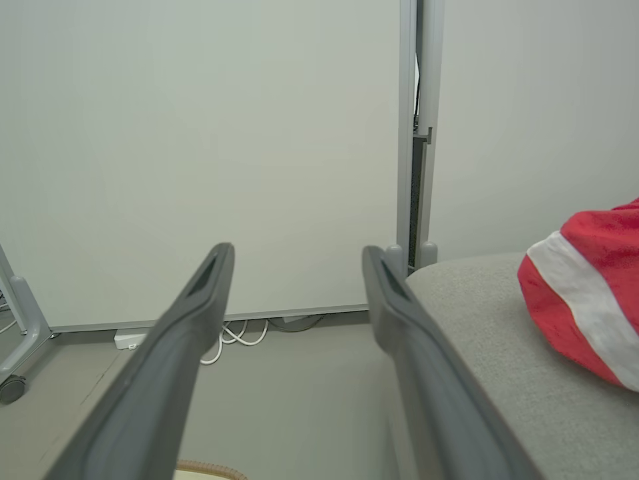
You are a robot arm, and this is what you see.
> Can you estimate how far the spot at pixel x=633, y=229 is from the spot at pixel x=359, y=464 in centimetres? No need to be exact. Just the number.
54
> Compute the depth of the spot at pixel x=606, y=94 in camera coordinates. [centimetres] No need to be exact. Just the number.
66
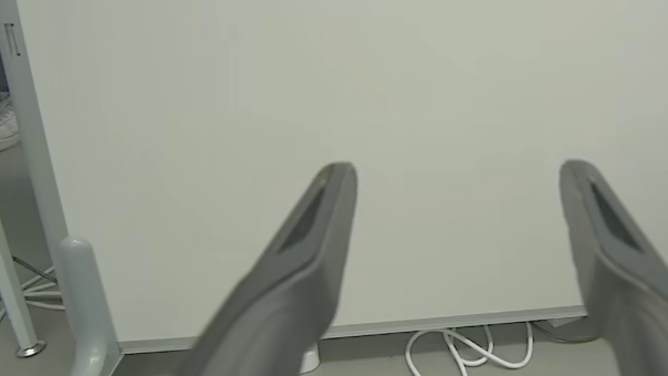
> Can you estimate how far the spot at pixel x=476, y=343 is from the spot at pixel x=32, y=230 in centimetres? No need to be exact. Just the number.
98
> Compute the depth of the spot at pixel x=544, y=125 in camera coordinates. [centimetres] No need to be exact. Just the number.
67
